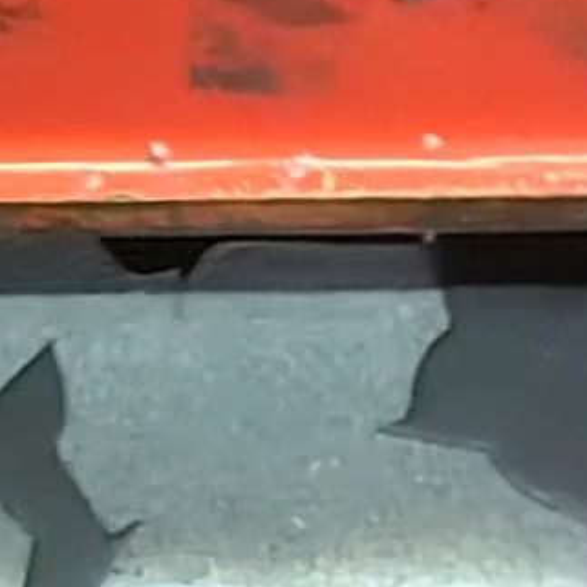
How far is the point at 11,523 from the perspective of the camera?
49.0 centimetres

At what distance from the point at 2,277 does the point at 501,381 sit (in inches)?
8.37

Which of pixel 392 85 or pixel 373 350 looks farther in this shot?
pixel 373 350

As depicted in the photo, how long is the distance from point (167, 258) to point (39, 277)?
0.055 m

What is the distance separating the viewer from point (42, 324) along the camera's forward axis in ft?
1.758

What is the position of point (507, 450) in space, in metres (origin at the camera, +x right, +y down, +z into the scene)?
(0.082, 0.060, 0.511)

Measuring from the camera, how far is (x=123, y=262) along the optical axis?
1.815 ft

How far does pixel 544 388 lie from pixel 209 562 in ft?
0.496

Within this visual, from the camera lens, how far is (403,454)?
0.509 meters

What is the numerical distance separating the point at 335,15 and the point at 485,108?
0.254 feet

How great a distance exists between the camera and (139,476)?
50.0 centimetres

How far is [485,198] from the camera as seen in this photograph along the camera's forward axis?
50.0cm

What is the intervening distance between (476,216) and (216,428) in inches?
5.16

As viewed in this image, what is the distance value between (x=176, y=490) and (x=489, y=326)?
14.8 centimetres

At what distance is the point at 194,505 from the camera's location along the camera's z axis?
19.47 inches

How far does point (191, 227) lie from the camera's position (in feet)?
1.642

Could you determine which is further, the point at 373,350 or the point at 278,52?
the point at 373,350

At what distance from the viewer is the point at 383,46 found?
461 millimetres

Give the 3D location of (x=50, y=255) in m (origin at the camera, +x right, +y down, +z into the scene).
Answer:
(-0.105, -0.016, 0.553)

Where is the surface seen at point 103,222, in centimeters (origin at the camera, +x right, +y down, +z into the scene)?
(-7.3, -2.7, 49.5)
